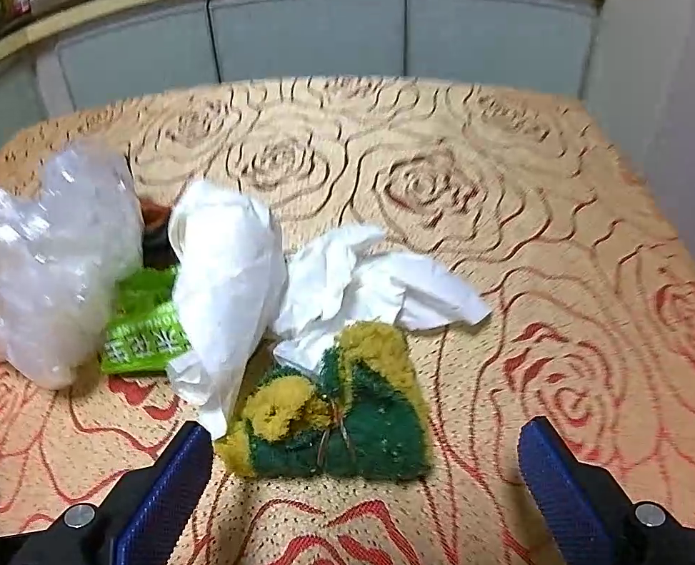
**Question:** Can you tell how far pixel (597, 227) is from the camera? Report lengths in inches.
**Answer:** 8.7

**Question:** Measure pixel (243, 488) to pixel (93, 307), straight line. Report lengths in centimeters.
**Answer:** 8.4

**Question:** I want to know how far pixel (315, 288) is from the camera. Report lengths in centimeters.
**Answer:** 15.3

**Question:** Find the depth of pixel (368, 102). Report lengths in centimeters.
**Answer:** 34.3

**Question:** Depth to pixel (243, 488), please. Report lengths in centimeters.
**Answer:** 13.5

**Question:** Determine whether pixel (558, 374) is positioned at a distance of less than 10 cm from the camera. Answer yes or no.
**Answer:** no

